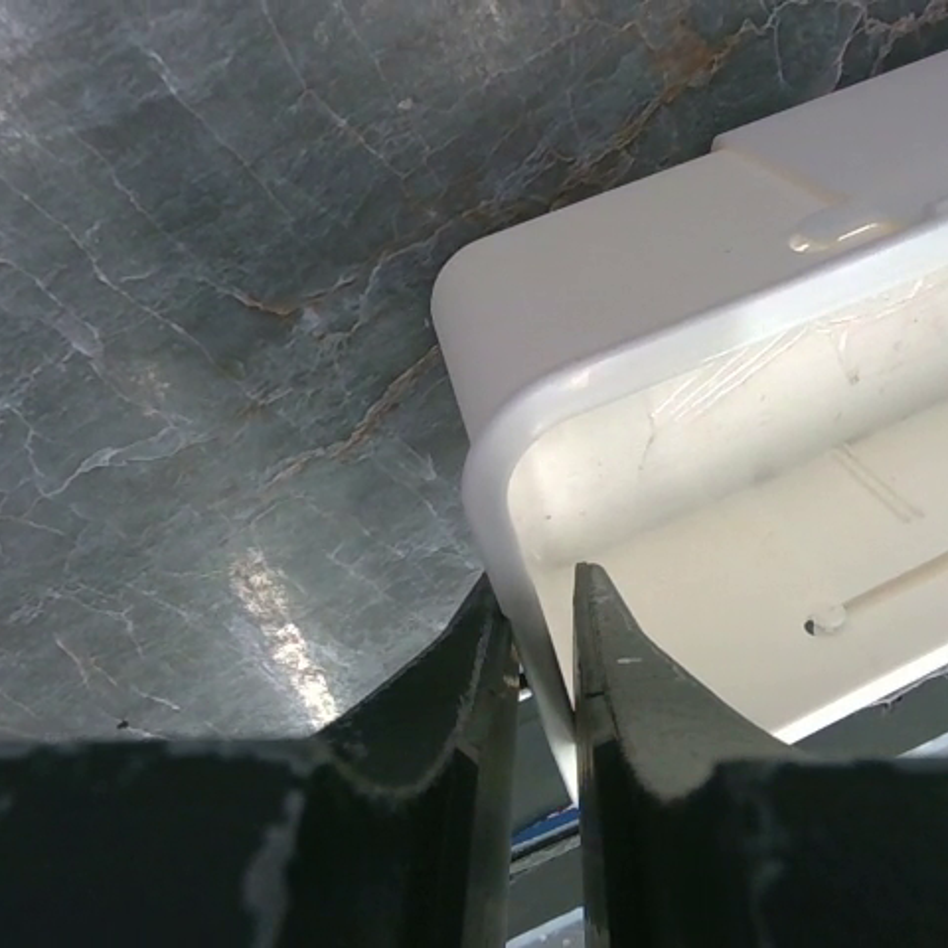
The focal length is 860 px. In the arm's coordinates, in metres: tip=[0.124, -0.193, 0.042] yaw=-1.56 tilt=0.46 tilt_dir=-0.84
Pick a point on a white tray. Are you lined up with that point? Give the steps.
White tray: pixel (881, 374)
Spot straight below the gripper: (482, 475)
Gap right in the picture ≈ 0.094 m
Gap up in the picture ≈ 0.009 m
Picture right, in the arm's axes = (cos(yaw), sin(yaw)) = (cos(-1.56), sin(-1.56)) = (0.011, -1.000)
Picture up, in the arm's axes = (-sin(yaw), cos(yaw)) = (1.000, 0.011)
Move = gap right · picture right + gap up · picture up = 0.094 · (0.011, -1.000) + 0.009 · (1.000, 0.011) = (0.010, -0.094) m
Goal = tip + move = (0.124, -0.193) + (0.010, -0.094) = (0.134, -0.287) m
Distance to move = √(0.010² + (-0.094)²) = 0.095 m
Lined up (within 0.02 m)? 0.095 ≥ 0.02, so no
